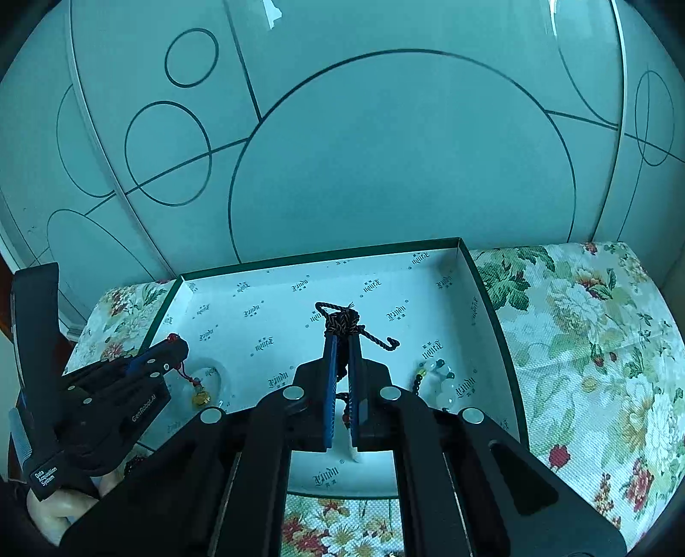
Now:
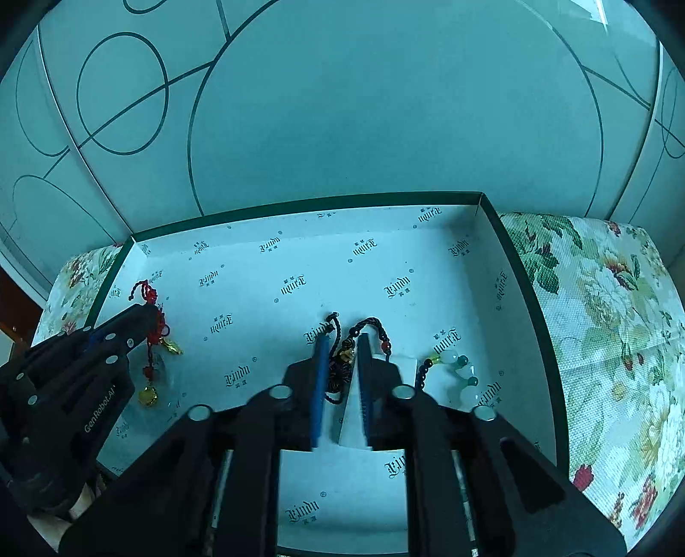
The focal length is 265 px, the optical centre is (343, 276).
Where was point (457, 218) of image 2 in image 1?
[442, 259]
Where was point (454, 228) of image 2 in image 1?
[441, 266]
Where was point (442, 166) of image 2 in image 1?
[432, 217]
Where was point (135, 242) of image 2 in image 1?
[184, 281]
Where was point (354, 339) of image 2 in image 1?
hidden
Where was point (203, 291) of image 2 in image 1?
[246, 320]
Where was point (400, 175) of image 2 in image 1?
[399, 227]
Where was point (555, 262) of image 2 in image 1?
[527, 285]
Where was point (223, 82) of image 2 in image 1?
[258, 155]
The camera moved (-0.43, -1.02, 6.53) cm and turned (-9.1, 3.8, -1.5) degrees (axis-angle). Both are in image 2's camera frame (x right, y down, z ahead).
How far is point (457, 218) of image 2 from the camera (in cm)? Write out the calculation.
In image 1: (442, 259)
Lens distortion: too large to triangulate
Depth by eye: about 18.5 cm
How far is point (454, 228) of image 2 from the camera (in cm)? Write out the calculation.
In image 1: (441, 266)
Lens distortion: too large to triangulate
Depth by eye: about 19.1 cm
